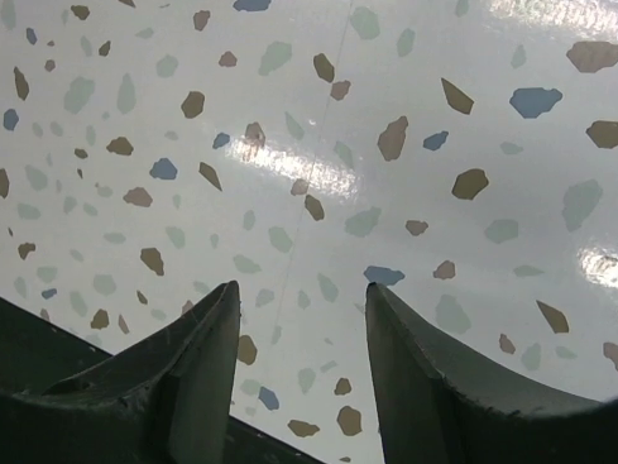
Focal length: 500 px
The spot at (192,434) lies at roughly 8.9 cm from the camera.
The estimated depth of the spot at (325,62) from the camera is 22.9 cm.
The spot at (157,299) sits 30.5 cm from the camera.
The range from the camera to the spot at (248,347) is 28.7 cm.
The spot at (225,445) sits 30.9 cm from the camera.
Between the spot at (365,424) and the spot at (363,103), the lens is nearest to the spot at (363,103).
